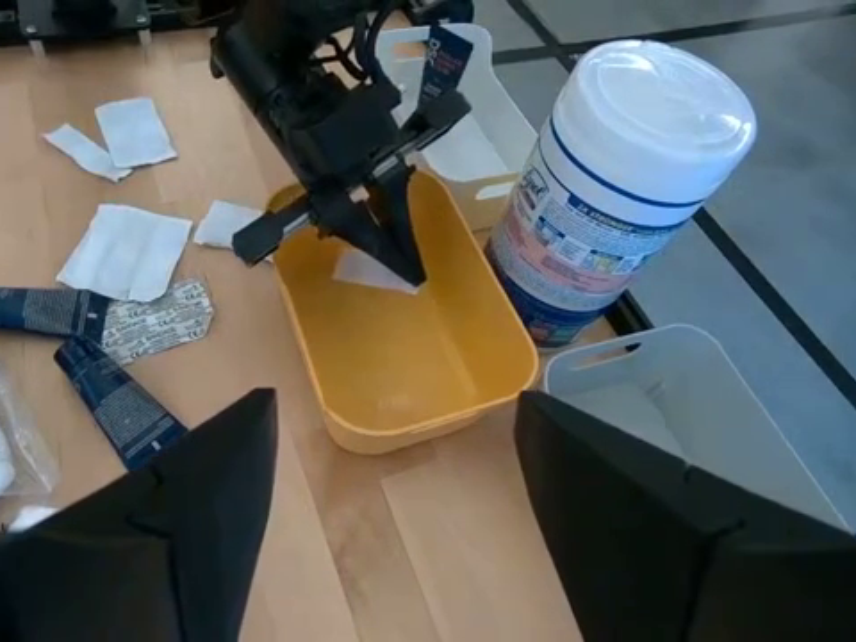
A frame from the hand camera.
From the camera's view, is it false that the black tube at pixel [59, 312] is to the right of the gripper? yes
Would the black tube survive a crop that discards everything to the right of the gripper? yes
